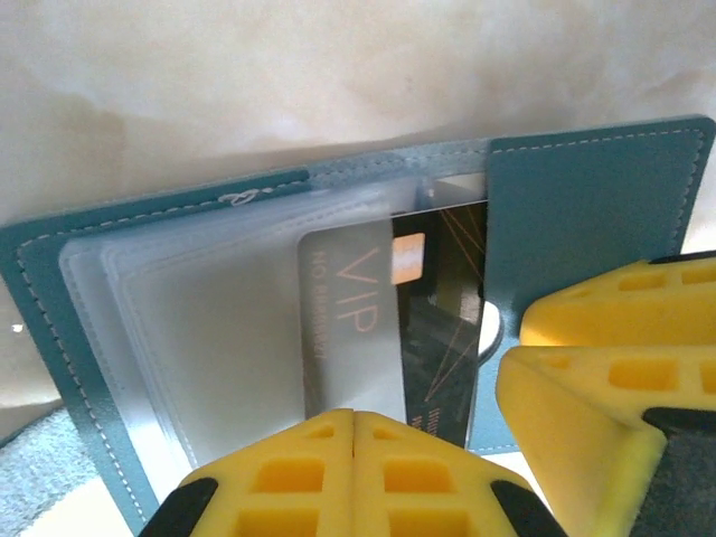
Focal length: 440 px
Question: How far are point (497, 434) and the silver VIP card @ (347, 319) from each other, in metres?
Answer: The distance is about 0.074 metres.

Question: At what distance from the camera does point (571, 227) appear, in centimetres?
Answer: About 11.3 centimetres.

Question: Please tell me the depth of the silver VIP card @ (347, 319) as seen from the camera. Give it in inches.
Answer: Depth: 4.0 inches.

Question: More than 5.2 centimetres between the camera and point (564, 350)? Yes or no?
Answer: yes

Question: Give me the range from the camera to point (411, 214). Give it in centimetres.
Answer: Depth: 10.0 centimetres.

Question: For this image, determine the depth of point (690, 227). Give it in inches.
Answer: Close to 6.2 inches.

